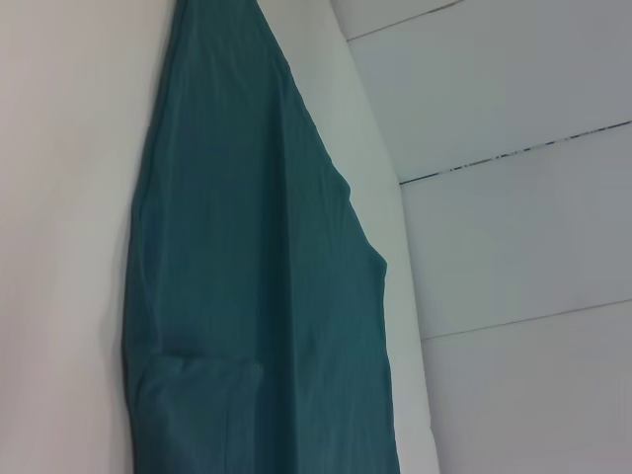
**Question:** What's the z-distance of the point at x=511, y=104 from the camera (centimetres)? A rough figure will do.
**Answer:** 120

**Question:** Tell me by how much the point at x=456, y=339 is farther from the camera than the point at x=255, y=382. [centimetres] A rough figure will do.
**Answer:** 78

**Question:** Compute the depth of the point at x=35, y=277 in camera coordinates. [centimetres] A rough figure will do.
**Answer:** 22

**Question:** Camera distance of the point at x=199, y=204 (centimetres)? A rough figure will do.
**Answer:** 36

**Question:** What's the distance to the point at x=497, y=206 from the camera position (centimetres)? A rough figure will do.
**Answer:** 124

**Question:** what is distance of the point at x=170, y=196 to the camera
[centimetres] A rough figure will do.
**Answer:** 33

